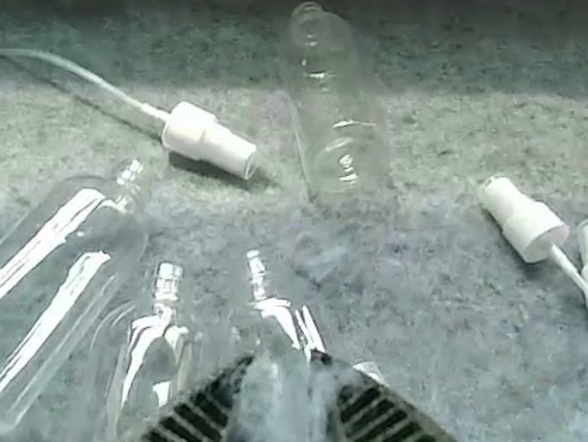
Question: I'm trying to figure out if the large bottle at (30, 301) or the tubed sprayer at (207, 141) is closer to the camera. Which? Format: JSON
Answer: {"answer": "large bottle"}

Question: Does the point at (441, 338) lie farther from the camera than the point at (327, 155)? Format: JSON
Answer: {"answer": false}

Question: How do the point at (345, 441) and the point at (584, 194) compare, which is closer to the camera? Format: JSON
Answer: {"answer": "point at (345, 441)"}

Question: Can you tell how far the point at (363, 49) is from the camera, in cm? No need to be exact. Format: JSON
Answer: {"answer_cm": 38}

Question: Estimate the camera's range to the point at (125, 59). Measure in cm. No need to be exact. Format: JSON
Answer: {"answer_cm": 34}

Question: How far does the tubed sprayer at (207, 141) sit from the large bottle at (30, 301), in cm? No need to be exact. Format: JSON
Answer: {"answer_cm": 10}

